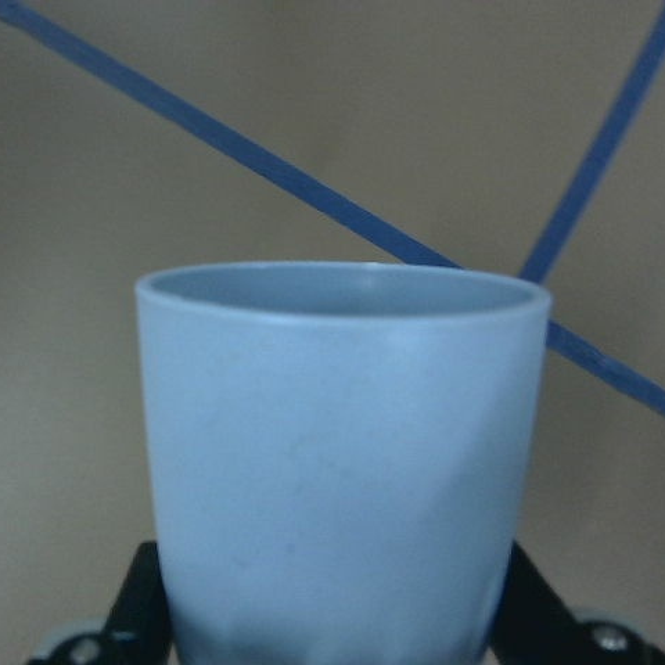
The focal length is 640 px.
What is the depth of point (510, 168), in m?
0.257
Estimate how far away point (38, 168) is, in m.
0.255
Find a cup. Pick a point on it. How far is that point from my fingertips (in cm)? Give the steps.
Where the fingertips would meet: pixel (323, 566), depth ~ 16.0 cm
Cup: pixel (338, 409), depth ~ 11.3 cm
Forward = object depth - fingertip depth = 11.3 - 16.0 = -4.7 cm
Right of the fingertips ~ -0.1 cm
Down from the fingertips ~ -4.5 cm
Distance = sqrt(forward**2 + right**2 + down**2) = sqrt((-4.7)**2 + (-0.1)**2 + (-4.5)**2) = 6.5 cm
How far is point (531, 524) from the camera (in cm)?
25.3
